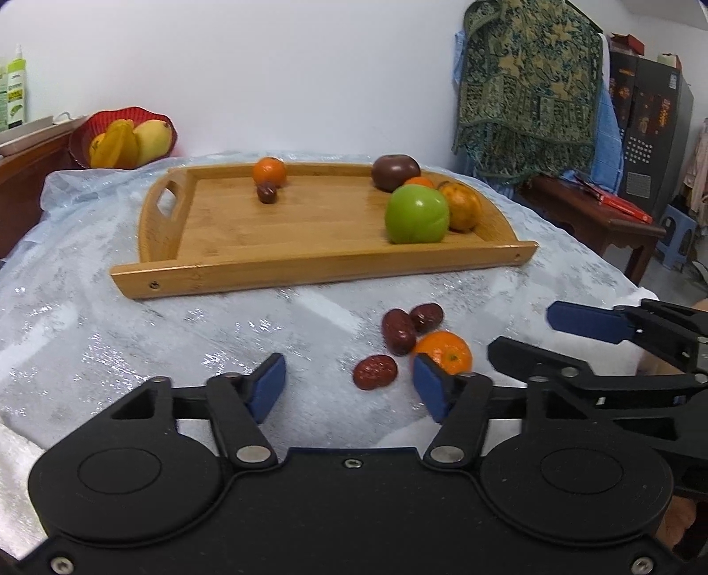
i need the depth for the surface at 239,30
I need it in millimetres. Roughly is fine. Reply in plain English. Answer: Along the camera's viewing axis, the surface at 239,30 is 534 millimetres out.
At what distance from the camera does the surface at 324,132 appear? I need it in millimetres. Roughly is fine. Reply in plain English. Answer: In camera coordinates, the surface at 324,132 has a depth of 737 millimetres.
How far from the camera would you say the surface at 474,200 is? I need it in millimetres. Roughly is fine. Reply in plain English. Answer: The z-distance from the camera to the surface at 474,200 is 319 millimetres.
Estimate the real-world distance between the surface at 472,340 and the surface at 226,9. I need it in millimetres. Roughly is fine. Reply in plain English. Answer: The straight-line distance between the surface at 472,340 and the surface at 226,9 is 767 millimetres.
